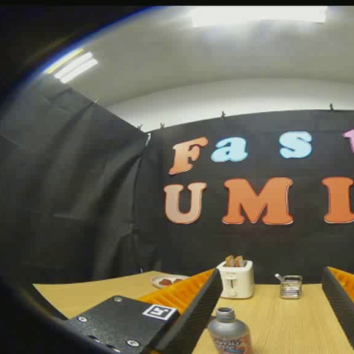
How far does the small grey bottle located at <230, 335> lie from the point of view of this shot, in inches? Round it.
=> 8 in
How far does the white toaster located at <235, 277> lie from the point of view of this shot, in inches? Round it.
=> 22 in
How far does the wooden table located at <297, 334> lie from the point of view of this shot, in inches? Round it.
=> 10 in
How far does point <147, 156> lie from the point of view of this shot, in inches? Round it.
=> 51 in
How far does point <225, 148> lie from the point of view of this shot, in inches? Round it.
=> 40 in
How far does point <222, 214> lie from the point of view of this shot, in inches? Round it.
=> 36 in
